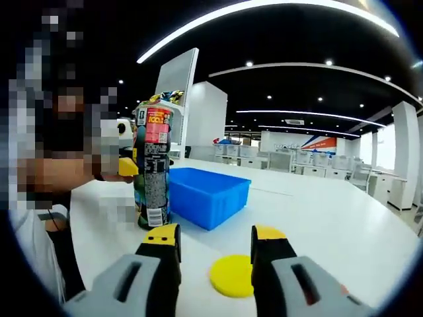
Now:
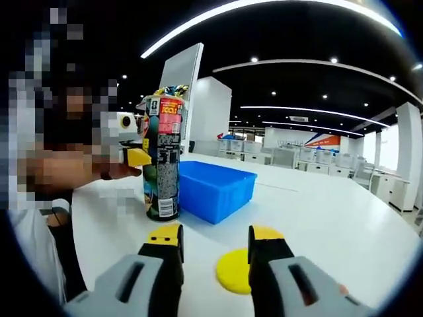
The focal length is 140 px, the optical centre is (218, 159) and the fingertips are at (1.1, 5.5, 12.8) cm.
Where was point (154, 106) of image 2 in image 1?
[141, 116]
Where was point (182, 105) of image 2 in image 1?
[169, 114]
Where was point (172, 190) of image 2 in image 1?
[161, 200]
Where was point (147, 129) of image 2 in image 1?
[136, 138]
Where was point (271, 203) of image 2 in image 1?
[267, 208]
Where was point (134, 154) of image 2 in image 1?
[123, 164]
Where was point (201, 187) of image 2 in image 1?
[195, 194]
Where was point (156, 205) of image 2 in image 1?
[145, 214]
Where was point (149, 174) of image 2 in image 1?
[138, 183]
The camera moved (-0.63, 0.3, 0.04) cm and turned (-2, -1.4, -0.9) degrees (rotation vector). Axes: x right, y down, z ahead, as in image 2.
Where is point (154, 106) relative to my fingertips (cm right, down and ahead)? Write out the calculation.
Match in image 1: (141, 116)
Lens distortion: too large to triangulate
Estimated depth: about 17.7 cm
Right of the camera: about -9.3 cm
Down from the camera: about -7.6 cm
From the fingertips = (right, down, depth) - fingertips = (-9.3, -7.6, 17.7) - (1.1, 5.5, 12.8) = (-10.4, -13.1, 4.9) cm
Between the fingers? no
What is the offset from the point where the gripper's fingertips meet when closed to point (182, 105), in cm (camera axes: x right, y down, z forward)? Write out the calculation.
Match in image 1: (169, 114)
Lens distortion: small
Without the rotation = (169, 114) rotated by (2, 1.4, 0.9) degrees = (173, 108)
Shift in x = 173 - 182 = -9 px, too small to triangulate
Estimated depth: about 20.0 cm
Right of the camera: about -5.7 cm
Down from the camera: about -8.4 cm
From the fingertips = (right, down, depth) - fingertips = (-5.7, -8.4, 20.0) - (1.1, 5.5, 12.8) = (-6.8, -13.9, 7.2) cm
Between the fingers? no
